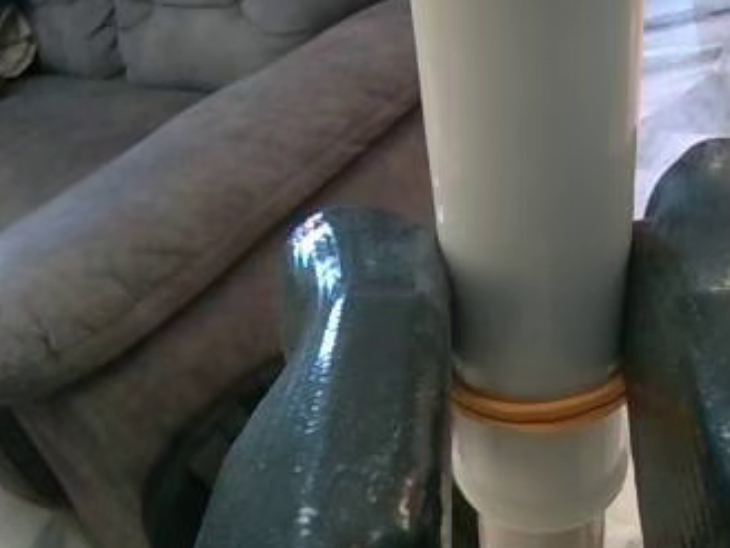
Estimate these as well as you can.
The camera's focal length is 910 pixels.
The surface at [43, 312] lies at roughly 81.1 centimeters from the camera.
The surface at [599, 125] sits 8.1 centimeters from the camera.
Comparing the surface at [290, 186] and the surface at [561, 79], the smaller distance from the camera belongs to the surface at [561, 79].
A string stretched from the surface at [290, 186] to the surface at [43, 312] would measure 23.8 centimeters.
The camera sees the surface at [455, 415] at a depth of 10.5 centimeters.
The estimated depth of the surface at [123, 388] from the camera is 84.3 centimeters.
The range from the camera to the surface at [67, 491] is 98.7 centimeters.
